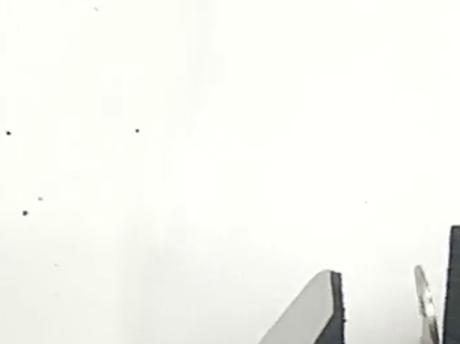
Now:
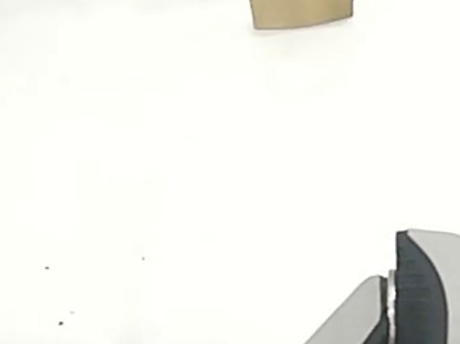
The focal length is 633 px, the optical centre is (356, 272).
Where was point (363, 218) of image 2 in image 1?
[444, 97]
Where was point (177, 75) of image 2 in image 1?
out of view
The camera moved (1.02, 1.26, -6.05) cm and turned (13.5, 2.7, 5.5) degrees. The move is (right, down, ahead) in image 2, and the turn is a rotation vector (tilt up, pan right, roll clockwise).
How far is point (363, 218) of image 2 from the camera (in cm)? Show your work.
Match in image 1: (444, 97)
Lens distortion: small
With the camera's turn undone = (444, 97) rotated by (-13.5, -2.7, -5.5) degrees = (402, 245)
Parallax in x = 402 - 363 = 39 px
Pixels from centre = 402 - 356 = 46 px
Depth = (focal length * move right - pixels from centre * move ahead) / parallax = (633 * 1.02 - 46 * (-6.05)) / 39 = (645.66 - (-278.3)) / 39 = 923.96 / 39 = 23.7 cm
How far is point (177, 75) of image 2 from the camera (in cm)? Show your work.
Match in image 1: out of view, so can't triangulate
Estimated depth ≈ 26.4 cm
